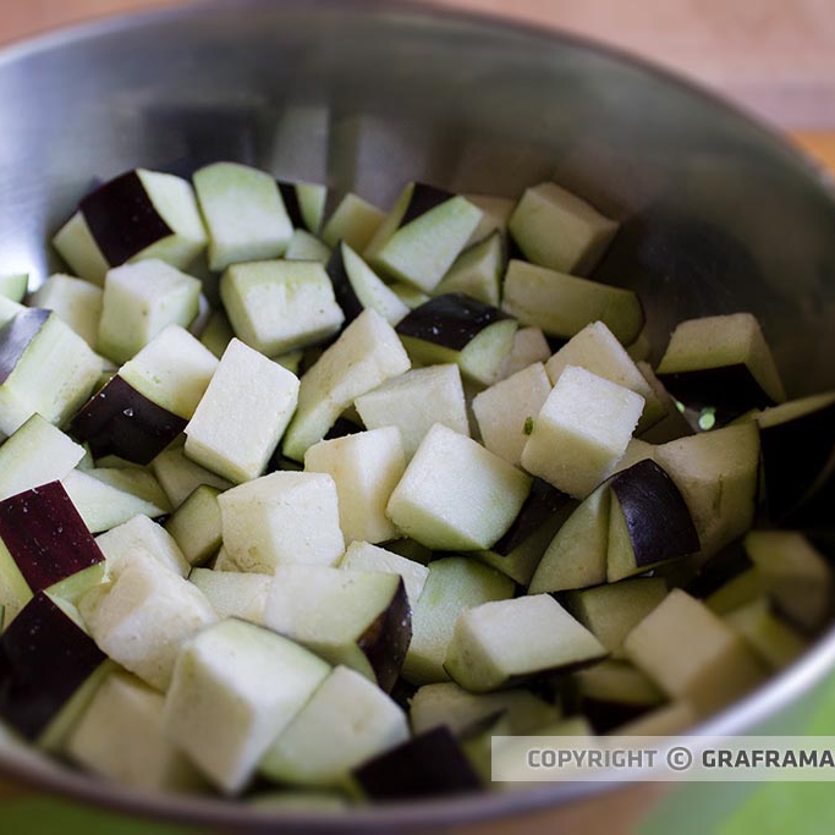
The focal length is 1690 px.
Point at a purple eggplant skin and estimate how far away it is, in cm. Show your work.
Location: (38, 666)
Edges: (10, 725), (65, 613)
Span in pixels = √((65 − 10)² + (725 − 613)²) = 125 px
Actual span ≈ 2.0 cm
Depth = focal length × actual span / span in pixels = 1690 × 2.0 / 125 = 27.0 cm
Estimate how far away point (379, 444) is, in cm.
31.0
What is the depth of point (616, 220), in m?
0.34
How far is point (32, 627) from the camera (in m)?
0.27
